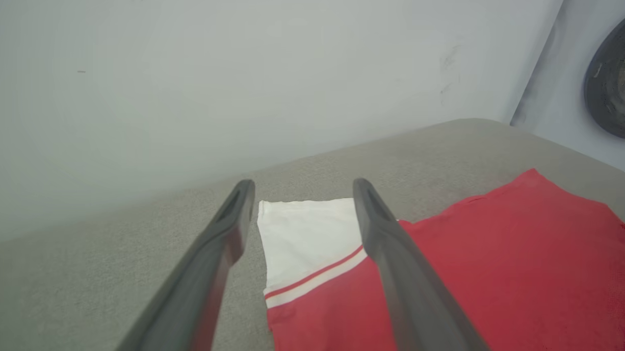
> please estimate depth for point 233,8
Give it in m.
0.405 meters
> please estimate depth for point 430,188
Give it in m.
0.354 meters
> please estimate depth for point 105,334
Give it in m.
0.204 meters
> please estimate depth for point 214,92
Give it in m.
0.460 meters
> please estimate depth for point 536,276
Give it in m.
0.242 meters
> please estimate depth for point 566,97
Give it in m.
0.843 meters
